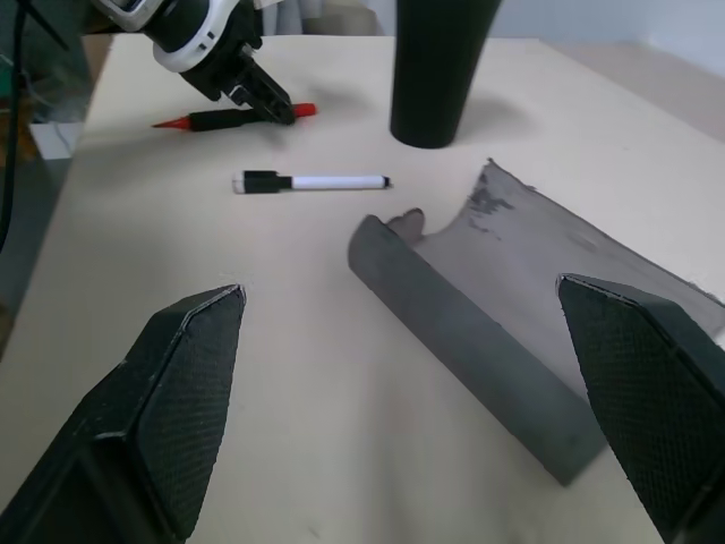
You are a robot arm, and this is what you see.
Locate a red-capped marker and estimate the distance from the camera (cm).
<231, 117>, 37.7 centimetres
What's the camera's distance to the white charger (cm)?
White charger not found.
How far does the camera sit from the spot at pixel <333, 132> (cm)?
38.8 centimetres.
